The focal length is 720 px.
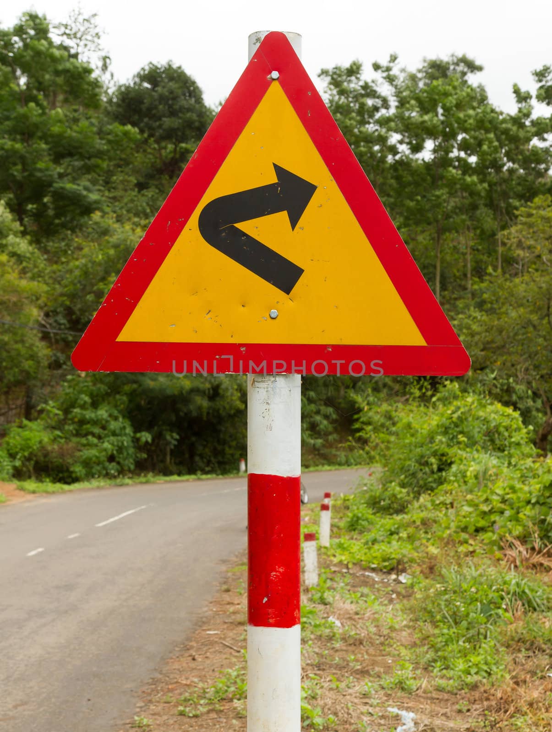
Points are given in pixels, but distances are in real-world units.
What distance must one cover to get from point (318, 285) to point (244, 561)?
310 inches

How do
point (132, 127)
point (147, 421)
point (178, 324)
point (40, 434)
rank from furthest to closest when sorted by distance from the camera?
point (132, 127), point (147, 421), point (40, 434), point (178, 324)

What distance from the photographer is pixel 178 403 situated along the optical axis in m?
25.3

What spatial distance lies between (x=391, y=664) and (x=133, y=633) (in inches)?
91.5

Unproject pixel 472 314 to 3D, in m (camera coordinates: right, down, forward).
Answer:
(7.17, -1.90, 26.28)

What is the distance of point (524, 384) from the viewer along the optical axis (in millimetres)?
21781

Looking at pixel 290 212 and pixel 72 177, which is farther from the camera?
pixel 72 177

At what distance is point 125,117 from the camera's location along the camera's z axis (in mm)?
35812

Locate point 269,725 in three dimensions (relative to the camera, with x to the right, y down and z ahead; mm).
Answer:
(-16, 837, 1671)

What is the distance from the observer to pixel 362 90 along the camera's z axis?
30984 millimetres

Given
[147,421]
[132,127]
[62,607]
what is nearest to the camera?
[62,607]

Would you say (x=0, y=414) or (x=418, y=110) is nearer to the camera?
(x=0, y=414)

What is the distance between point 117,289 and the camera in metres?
1.78

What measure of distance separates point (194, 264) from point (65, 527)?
11.0 m

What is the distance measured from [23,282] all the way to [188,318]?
21.5 metres

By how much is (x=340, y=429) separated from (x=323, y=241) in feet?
101

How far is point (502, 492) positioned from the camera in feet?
24.6

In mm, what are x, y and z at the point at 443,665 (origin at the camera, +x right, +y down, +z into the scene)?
(1032, 1846, 4426)

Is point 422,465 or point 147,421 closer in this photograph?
point 422,465

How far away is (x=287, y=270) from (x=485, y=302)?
99.9 feet

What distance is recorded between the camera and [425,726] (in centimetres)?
351

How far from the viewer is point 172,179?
3453 cm

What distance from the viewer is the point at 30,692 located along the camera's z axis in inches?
177
